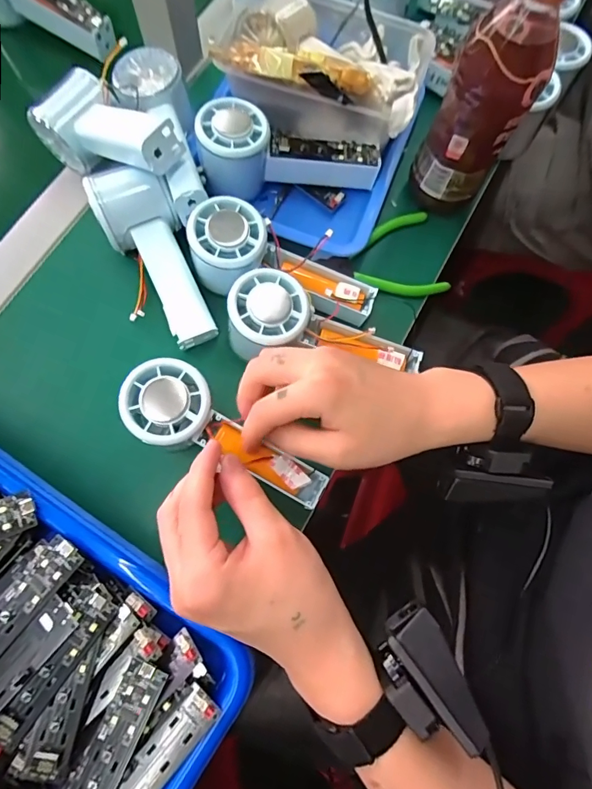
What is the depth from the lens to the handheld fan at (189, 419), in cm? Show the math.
Edges: (118, 393), (328, 479)
Actual size across the line of sight ≈ 15.7 cm
Size in the image = √((328 - 118)² + (479 - 393)²) = 227 px
Focal length ≈ 440 px
Depth = focal length × actual size / size in the image = 440 × 15.7 / 227 = 30.4 cm
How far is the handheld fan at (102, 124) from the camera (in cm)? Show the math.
Edges: (41, 101), (171, 168)
Actual size across the line of sight ≈ 11.7 cm
Size in the image = √((171 - 41)² + (168 - 101)²) = 146 px
Depth = focal length × actual size / size in the image = 440 × 11.7 / 146 = 35.3 cm
